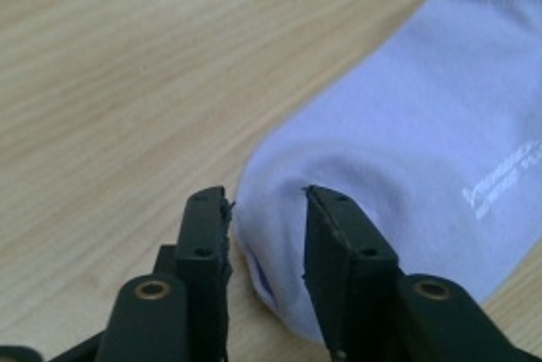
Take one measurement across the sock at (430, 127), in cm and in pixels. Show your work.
Actual size ~ 8.3 cm
Edges: (368, 60), (536, 239)
Size in pixels = sqrt((536 - 368)**2 + (239 - 60)**2) = 245 px
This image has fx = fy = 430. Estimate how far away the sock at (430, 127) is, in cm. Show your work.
Depth = focal length * actual size / size in pixels = 430 * 8.3 / 245 = 14.6 cm
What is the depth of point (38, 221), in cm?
13.1
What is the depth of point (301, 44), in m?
0.163
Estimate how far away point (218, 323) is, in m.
0.078
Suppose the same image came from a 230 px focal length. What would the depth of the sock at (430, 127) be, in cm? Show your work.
Depth = focal length * actual size / size in pixels = 230 * 8.3 / 245 = 7.8 cm
